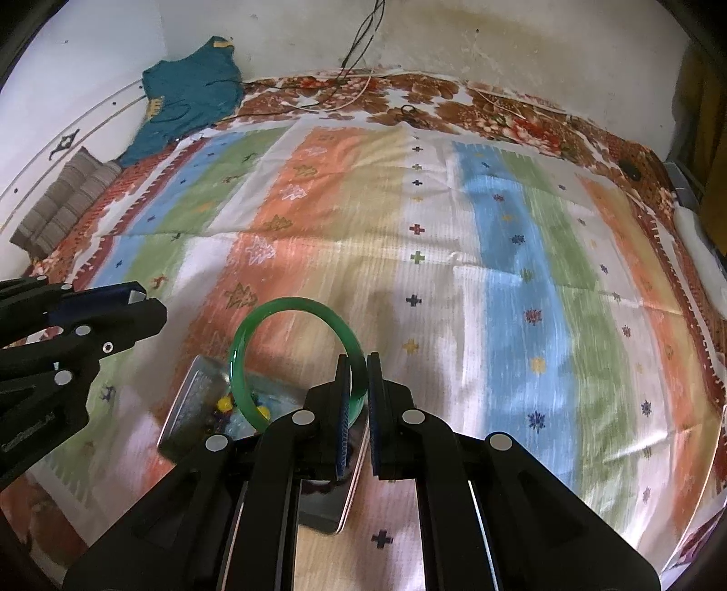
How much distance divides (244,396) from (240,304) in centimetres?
19.2

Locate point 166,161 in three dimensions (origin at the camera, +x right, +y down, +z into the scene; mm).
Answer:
(-508, -350, 526)

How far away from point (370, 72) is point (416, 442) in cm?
100.8

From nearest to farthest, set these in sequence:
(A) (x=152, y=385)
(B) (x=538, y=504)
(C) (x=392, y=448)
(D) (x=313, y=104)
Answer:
(B) (x=538, y=504)
(C) (x=392, y=448)
(A) (x=152, y=385)
(D) (x=313, y=104)

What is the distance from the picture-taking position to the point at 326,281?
309 mm

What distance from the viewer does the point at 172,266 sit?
313 mm

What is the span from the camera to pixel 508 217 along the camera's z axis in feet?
1.22

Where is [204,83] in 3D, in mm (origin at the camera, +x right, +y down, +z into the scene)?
(-539, -727, 627)

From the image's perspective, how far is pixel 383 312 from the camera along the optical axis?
0.28 m

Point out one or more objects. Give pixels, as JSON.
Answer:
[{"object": "green bangle", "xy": [291, 360]}]

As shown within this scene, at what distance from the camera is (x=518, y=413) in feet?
0.72

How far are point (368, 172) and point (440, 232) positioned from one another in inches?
6.93

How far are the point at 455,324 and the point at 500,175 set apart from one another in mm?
356

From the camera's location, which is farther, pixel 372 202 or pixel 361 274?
pixel 372 202

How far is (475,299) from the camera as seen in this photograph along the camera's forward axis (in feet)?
0.94

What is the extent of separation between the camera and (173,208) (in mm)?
396

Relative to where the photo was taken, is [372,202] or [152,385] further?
[372,202]

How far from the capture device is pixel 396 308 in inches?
11.30
